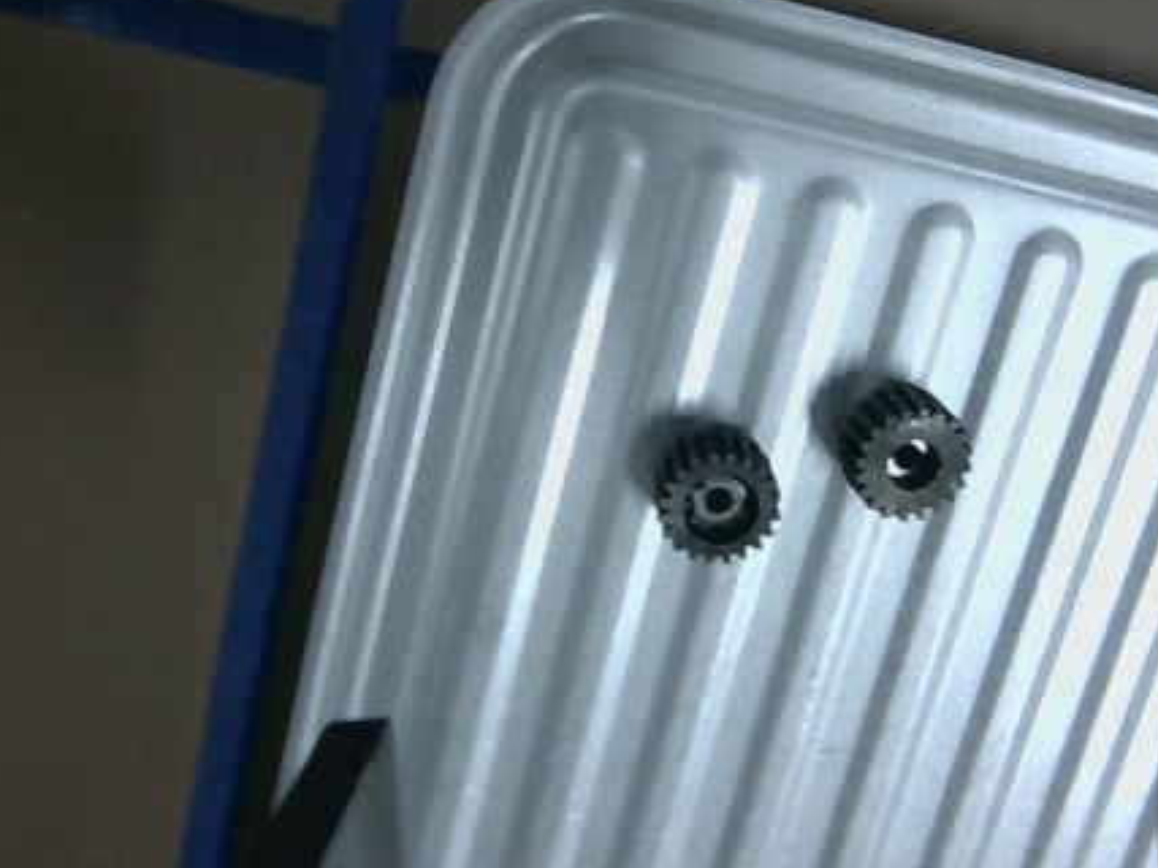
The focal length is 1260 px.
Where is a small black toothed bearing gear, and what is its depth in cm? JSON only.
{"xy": [904, 448], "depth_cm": 23.1}
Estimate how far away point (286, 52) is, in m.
0.215
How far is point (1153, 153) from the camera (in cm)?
22.6
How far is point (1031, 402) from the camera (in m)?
0.236
